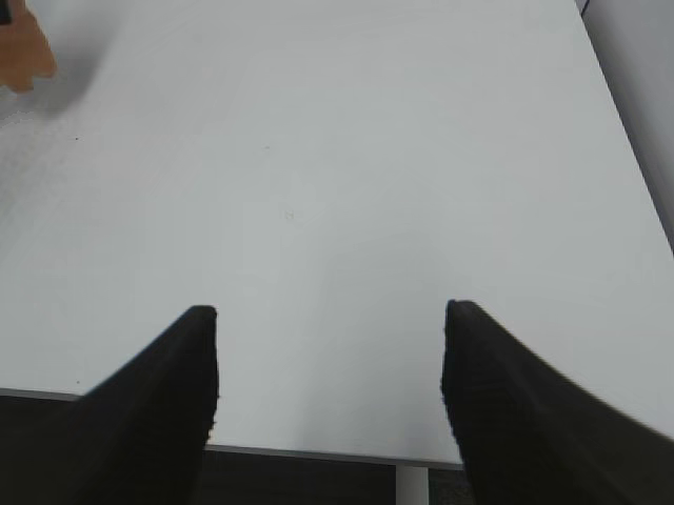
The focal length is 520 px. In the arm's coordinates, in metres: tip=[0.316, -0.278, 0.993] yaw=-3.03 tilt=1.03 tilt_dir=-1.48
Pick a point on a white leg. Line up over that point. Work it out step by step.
White leg: at (411, 479)
Going straight down, the gripper lands at: (314, 494)
Offset right in the picture ≈ 0.064 m
Offset up in the picture ≈ 0.013 m
Picture right, in the arm's axes = (cos(yaw), sin(yaw)) = (cos(-3.03), sin(-3.03)) = (-0.994, -0.111)
Picture up, in the arm's axes = (-sin(yaw), cos(yaw)) = (0.111, -0.994)
Move = offset right × picture right + offset up × picture up = 0.064 × (-0.994, -0.111) + 0.013 × (0.111, -0.994) = (-0.062, -0.020) m
Target = tip + move = (0.316, -0.278) + (-0.062, -0.020) = (0.254, -0.298) m
Distance to move = √((-0.062)² + (-0.020)²) = 0.065 m
Lined up already (within 0.02 m)? 0.065 ≥ 0.02, so no
